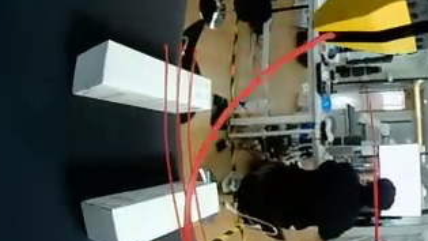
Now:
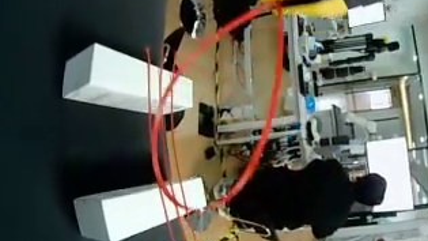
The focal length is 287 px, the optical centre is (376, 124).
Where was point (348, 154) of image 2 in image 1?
[359, 155]
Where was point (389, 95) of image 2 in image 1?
[402, 97]
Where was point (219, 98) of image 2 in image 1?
[234, 91]
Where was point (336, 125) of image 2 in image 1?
[349, 125]
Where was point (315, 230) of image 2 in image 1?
[322, 231]
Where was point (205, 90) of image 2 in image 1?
[220, 82]
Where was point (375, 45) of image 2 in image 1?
hidden
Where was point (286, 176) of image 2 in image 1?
[297, 175]
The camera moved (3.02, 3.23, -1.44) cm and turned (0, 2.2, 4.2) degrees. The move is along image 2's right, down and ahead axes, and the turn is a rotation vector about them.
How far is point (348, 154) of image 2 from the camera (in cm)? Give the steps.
Same point in image 1: (359, 155)
Lens distortion: small
Corrected for the turn = (359, 155) rotated by (0, -2.2, -4.2) degrees = (350, 157)
Disparity in y = 157 - 154 = 3 px, too small to triangulate
Depth ≈ 321.4 cm
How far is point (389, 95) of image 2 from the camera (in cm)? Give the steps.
Same point in image 1: (402, 97)
Lens distortion: small
Corrected for the turn = (402, 97) rotated by (0, -2.2, -4.2) degrees = (389, 96)
Disparity in y = 96 - 95 = 1 px, too small to triangulate
Depth ≈ 588.7 cm
